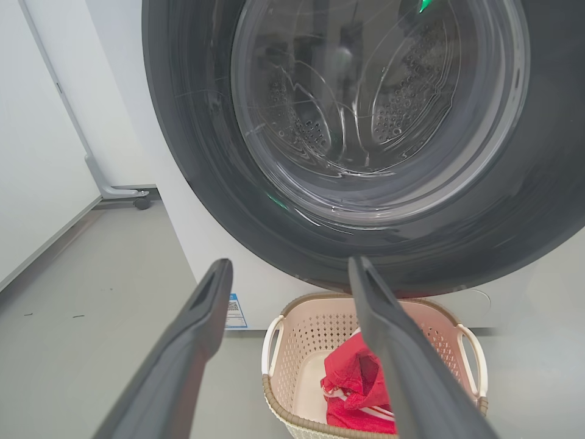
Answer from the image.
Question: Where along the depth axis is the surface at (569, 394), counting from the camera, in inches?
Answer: 20.4 in

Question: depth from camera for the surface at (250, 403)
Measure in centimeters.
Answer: 47.6 cm

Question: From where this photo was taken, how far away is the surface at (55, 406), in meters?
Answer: 0.444 m

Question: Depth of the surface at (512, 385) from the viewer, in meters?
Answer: 0.530 m

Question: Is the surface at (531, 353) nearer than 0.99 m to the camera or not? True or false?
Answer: true

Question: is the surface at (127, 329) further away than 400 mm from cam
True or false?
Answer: true

